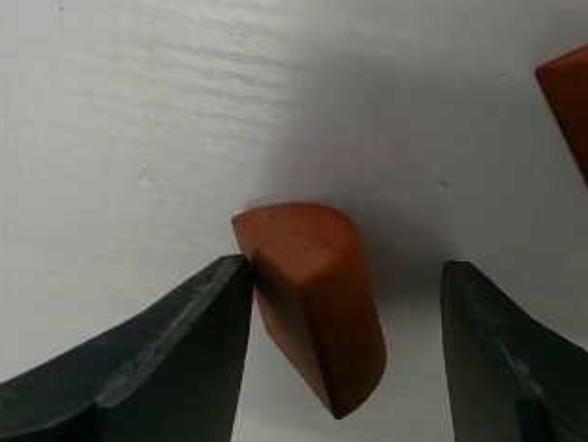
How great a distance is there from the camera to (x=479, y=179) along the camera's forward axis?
13.7 centimetres

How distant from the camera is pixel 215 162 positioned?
0.149m

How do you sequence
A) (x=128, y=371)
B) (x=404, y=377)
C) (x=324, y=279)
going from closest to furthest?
(x=128, y=371) < (x=324, y=279) < (x=404, y=377)

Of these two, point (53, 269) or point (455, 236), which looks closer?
point (455, 236)

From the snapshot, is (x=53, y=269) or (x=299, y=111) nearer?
(x=299, y=111)

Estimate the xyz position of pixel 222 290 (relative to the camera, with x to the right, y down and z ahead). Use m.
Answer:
(-0.012, 0.012, 0.130)

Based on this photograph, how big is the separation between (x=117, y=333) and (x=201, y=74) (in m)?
0.057

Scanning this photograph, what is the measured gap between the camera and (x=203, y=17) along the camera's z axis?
0.135 metres

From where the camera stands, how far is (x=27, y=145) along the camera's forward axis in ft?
0.517

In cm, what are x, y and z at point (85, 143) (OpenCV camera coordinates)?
(-4.2, -1.6, 15.4)

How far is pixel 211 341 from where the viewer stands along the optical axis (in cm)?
12.2

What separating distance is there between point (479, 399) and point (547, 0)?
67mm

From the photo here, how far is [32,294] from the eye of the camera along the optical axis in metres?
0.177

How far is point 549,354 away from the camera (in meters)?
0.091

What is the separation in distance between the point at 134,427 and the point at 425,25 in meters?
0.082

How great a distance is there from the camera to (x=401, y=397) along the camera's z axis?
16.7 cm

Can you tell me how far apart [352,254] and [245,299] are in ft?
0.094

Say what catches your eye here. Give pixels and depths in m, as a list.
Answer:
- small reddish-brown half-round block (314, 311): 0.129 m
